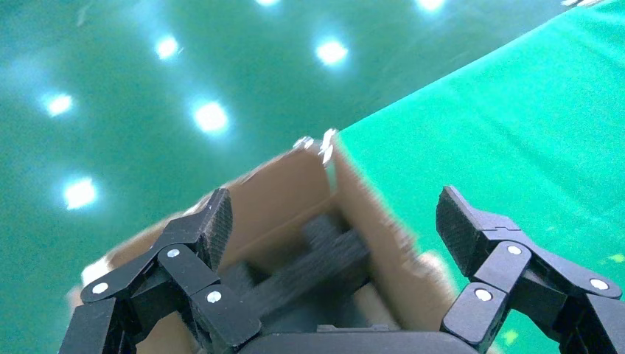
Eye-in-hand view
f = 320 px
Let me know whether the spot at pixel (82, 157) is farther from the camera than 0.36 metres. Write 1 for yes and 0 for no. 1
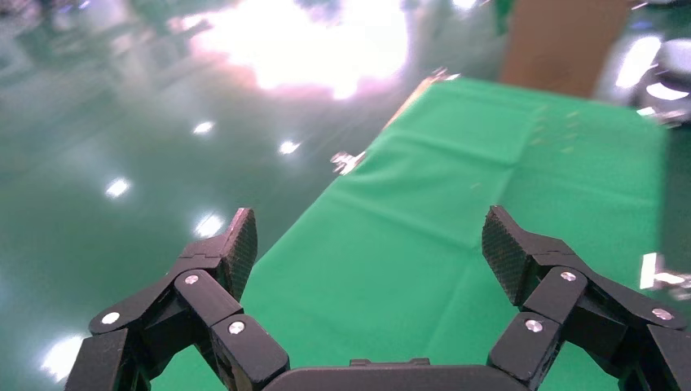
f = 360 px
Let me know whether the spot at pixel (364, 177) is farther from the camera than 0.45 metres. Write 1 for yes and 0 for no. 1
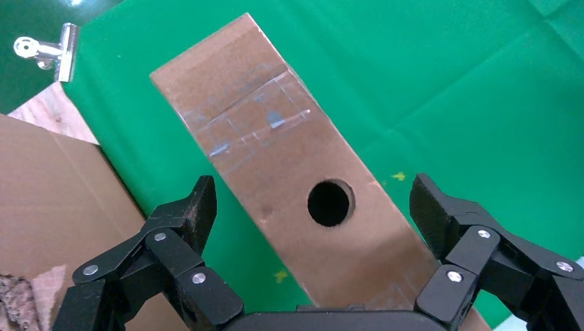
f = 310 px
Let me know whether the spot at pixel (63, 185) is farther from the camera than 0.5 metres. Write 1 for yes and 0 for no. 0
